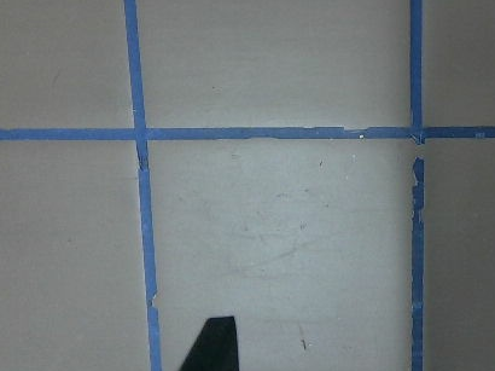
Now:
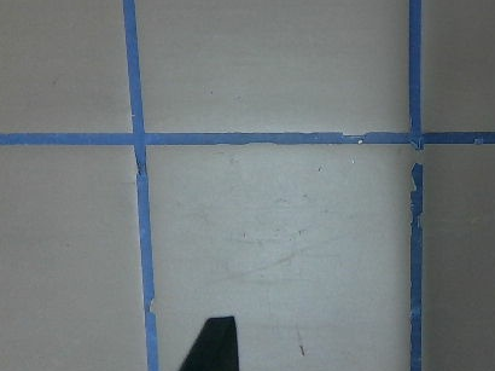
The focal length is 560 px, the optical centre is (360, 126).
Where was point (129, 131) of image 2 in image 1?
[131, 126]
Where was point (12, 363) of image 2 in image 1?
[15, 358]
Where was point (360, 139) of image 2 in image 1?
[361, 134]
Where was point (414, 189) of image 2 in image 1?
[415, 183]
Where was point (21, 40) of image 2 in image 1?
[21, 35]
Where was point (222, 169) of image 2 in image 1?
[223, 164]
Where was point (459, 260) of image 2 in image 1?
[460, 254]
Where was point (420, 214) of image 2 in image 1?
[421, 209]
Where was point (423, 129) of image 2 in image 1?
[424, 124]
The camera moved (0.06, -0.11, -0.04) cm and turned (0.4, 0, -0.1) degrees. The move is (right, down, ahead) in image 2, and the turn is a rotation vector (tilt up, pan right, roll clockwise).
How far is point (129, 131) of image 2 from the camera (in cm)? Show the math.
Same point in image 1: (131, 126)
Lens distortion: small
Corrected for the turn = (131, 126) rotated by (-0.4, 0, 0.1) degrees = (131, 130)
Parallax in x = 131 − 129 = 2 px, too small to triangulate
Estimated depth ≈ 48.8 cm
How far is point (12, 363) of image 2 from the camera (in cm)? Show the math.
Same point in image 1: (15, 358)
Lens distortion: small
Corrected for the turn = (15, 358) rotated by (-0.4, 0, 0.1) degrees = (14, 362)
Parallax in x = 14 − 12 = 2 px, too small to triangulate
Estimated depth ≈ 52.4 cm
